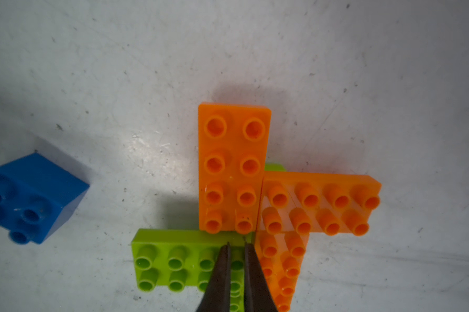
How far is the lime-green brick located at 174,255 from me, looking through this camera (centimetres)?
Approximately 9 cm
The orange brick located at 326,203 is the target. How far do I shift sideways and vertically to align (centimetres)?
5 cm to the right and 2 cm up
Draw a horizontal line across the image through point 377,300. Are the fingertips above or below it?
Above
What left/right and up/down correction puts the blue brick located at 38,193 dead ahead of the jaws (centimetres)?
10 cm to the left and 3 cm up
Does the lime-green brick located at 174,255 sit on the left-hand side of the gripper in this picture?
Yes
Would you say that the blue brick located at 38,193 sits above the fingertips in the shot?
Yes
